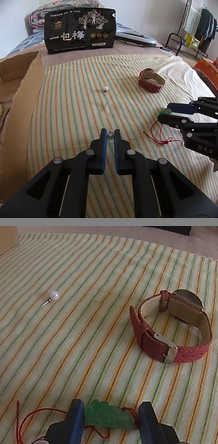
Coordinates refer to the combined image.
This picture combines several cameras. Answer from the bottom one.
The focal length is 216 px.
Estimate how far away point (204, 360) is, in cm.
14.6
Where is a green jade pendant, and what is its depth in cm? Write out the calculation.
Location: (108, 414)
Edge pixels: (108, 427), (111, 405)
Apparent size = √((111 - 108)² + (427 - 405)²) = 22 px
Actual size ≈ 1.3 cm
Depth = focal length × actual size / apparent size = 216 × 1.3 / 22 = 12.8 cm
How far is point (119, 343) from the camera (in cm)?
15.5
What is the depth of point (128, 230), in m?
0.273
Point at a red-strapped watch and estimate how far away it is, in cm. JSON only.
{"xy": [171, 327], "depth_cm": 16.4}
